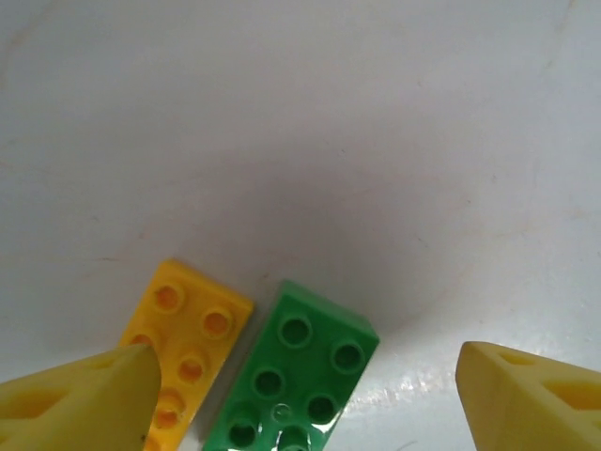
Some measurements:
If the image were flipped left-to-right, on which side of the yellow-orange brick located at [192, 318] would the larger green brick located at [314, 349] be, right or left?
a) left b) right
a
Suppose the yellow-orange brick located at [192, 318] is to be moved into the larger green brick located at [314, 349]'s column of the photo. Is the needed shift toward the left?
a) no b) yes
a
